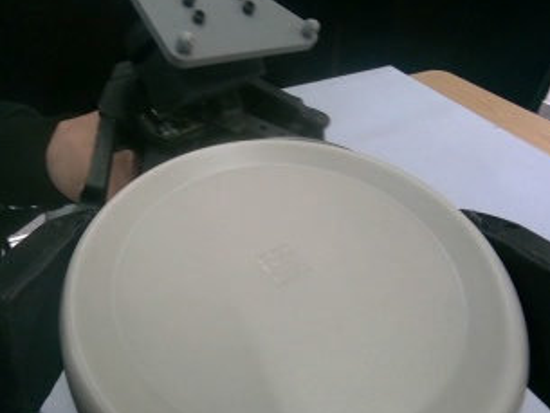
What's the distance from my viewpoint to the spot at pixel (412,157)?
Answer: Seen from the camera, the spot at pixel (412,157) lies at a depth of 43.0 cm.
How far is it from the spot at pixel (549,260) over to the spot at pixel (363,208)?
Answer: The vector from the spot at pixel (549,260) to the spot at pixel (363,208) has a length of 3.2 cm.
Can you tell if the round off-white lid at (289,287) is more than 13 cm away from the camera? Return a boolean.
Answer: False
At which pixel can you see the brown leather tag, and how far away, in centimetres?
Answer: I don't see the brown leather tag anywhere in the frame.
